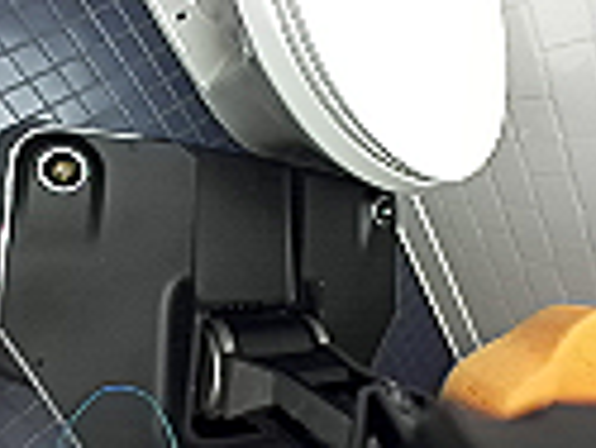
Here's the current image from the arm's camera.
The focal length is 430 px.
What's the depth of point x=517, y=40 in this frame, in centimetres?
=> Approx. 69.8 centimetres
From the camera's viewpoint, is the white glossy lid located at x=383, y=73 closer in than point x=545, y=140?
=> Yes
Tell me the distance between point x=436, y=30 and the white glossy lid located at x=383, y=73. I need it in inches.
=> Approx. 4.8 inches
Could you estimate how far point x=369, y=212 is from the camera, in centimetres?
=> Approx. 81.8 centimetres
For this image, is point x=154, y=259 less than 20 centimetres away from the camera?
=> No
